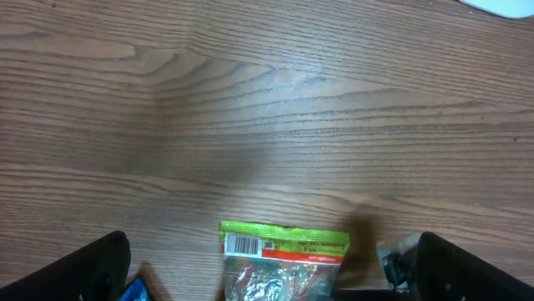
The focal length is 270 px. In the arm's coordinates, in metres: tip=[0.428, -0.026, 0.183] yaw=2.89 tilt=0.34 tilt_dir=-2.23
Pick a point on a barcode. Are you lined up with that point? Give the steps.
Barcode: at (242, 245)
Going straight down, the gripper lands at: (242, 158)
Gap right in the image ≈ 0.000 m
Gap up in the image ≈ -0.096 m
Image right, in the arm's axes = (cos(yaw), sin(yaw)) = (cos(2.89), sin(2.89)) = (-0.969, 0.249)
Image up, in the arm's axes = (-sin(yaw), cos(yaw)) = (-0.249, -0.969)
Move = gap right * image right + gap up * image up = 0.000 * (-0.969, 0.249) + (-0.096) * (-0.249, -0.969) = (0.024, 0.093) m
Target = tip + move = (0.428, -0.026) + (0.024, 0.093) = (0.452, 0.067) m
Length of the move = sqrt(0.024^2 + 0.093^2) = 0.096 m
Lined up (within 0.02 m)? 0.096 >= 0.02, so no
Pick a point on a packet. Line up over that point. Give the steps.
Packet: at (282, 259)
Going straight down, the gripper lands at: (242, 158)
Gap right in the image ≈ 0.044 m
Gap up in the image ≈ -0.116 m
Image right, in the arm's axes = (cos(yaw), sin(yaw)) = (cos(2.89), sin(2.89)) = (-0.969, 0.249)
Image up, in the arm's axes = (-sin(yaw), cos(yaw)) = (-0.249, -0.969)
Move = gap right * image right + gap up * image up = 0.044 * (-0.969, 0.249) + (-0.116) * (-0.249, -0.969) = (-0.014, 0.123) m
Target = tip + move = (0.428, -0.026) + (-0.014, 0.123) = (0.414, 0.097) m
Length of the move = sqrt((-0.014)^2 + 0.123^2) = 0.124 m
Lined up already (within 0.02 m)? 0.124 >= 0.02, so no
